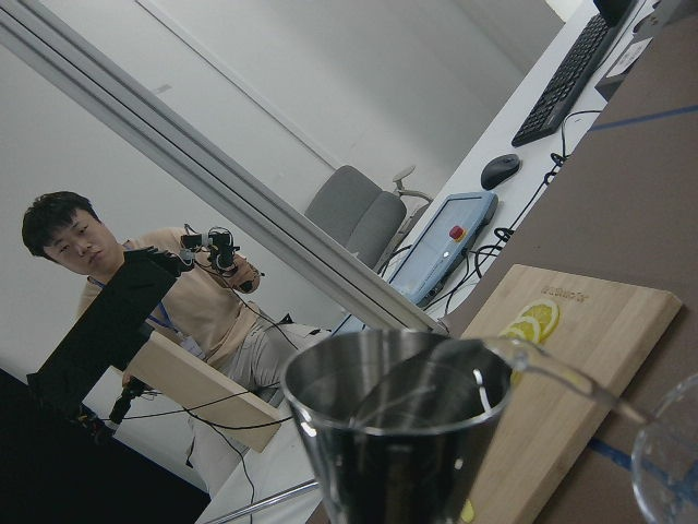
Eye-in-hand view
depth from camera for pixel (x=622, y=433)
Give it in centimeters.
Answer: 40.0 cm.
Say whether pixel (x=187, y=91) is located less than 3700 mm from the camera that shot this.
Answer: Yes.
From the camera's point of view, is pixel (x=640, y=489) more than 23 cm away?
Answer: No.
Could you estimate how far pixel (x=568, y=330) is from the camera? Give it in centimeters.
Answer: 49.6 cm.
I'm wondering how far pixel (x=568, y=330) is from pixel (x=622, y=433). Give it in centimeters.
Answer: 11.9 cm.
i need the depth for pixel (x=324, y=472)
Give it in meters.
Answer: 0.259 m.
